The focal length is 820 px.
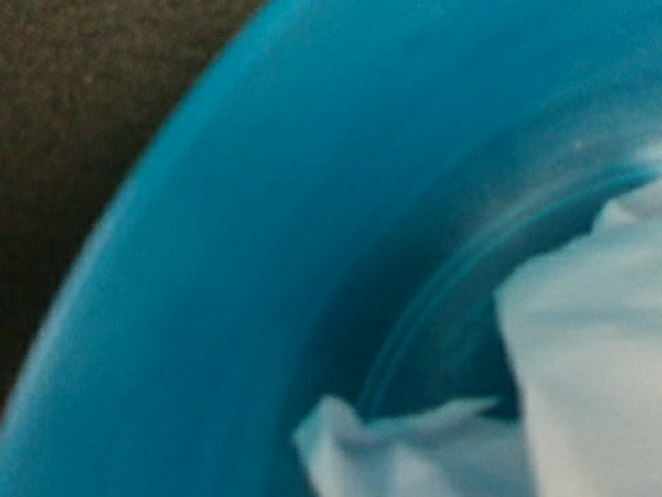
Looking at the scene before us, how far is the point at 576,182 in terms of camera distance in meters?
0.085

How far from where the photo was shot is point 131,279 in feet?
0.149

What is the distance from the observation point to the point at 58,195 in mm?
90

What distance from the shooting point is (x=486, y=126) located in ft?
0.252

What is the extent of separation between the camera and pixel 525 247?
8.6cm

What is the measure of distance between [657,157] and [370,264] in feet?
0.105

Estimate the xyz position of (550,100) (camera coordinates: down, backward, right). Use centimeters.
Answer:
(-1.4, -7.8, 2.1)

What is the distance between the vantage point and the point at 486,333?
0.086 meters

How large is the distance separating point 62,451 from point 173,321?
10mm

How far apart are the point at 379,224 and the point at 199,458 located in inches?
1.06

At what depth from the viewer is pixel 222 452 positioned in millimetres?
67

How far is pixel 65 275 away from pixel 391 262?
35 mm

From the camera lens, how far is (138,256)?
0.147 feet

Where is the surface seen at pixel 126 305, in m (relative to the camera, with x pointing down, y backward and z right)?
(0.003, -0.046, -0.011)

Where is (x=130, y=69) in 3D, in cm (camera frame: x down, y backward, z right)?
(-1.9, -9.0, -2.1)

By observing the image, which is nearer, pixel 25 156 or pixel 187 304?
pixel 187 304

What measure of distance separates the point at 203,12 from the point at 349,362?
40mm

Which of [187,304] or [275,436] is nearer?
[187,304]

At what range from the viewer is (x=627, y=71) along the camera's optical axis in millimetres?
78

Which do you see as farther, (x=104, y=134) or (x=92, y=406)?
(x=104, y=134)

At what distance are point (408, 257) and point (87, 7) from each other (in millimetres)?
44
